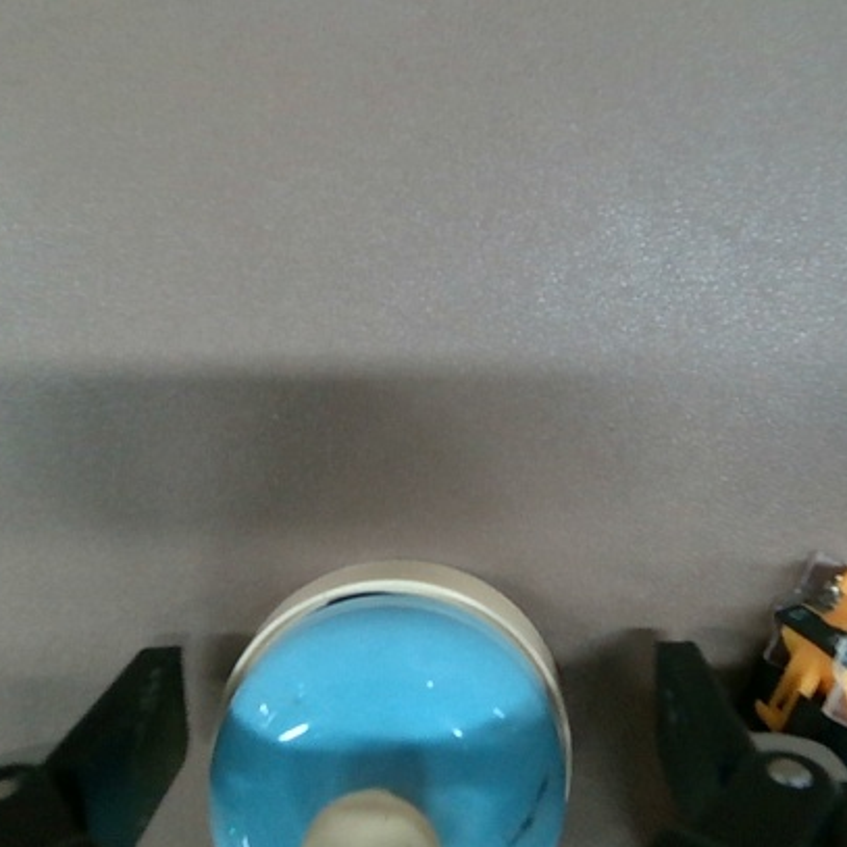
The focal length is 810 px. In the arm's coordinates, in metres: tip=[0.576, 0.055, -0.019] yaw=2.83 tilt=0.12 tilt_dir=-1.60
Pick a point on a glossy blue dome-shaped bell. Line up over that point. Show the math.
Glossy blue dome-shaped bell: pixel (392, 729)
Going straight down, the gripper lands at: (420, 660)
Error right in the picture ≈ 0.000 m
Error up in the picture ≈ 0.006 m (measured parallel to the ground, though from here the point appears below the landing spot)
Picture right, in the arm's axes = (cos(yaw), sin(yaw)) = (cos(2.83), sin(2.83)) = (-0.952, 0.307)
Picture up, in the arm's axes = (-sin(yaw), cos(yaw)) = (-0.307, -0.952)
Move = error right · picture right + error up · picture up = 0.000 · (-0.952, 0.307) + 0.006 · (-0.307, -0.952) = (-0.002, -0.006) m
Target = tip + move = (0.576, 0.055) + (-0.002, -0.006) = (0.574, 0.049) m
Distance to move = √((-0.002)² + (-0.006)²) = 0.006 m
Lined up before the move (within 0.02 m)? 0.006 < 0.02, so yes
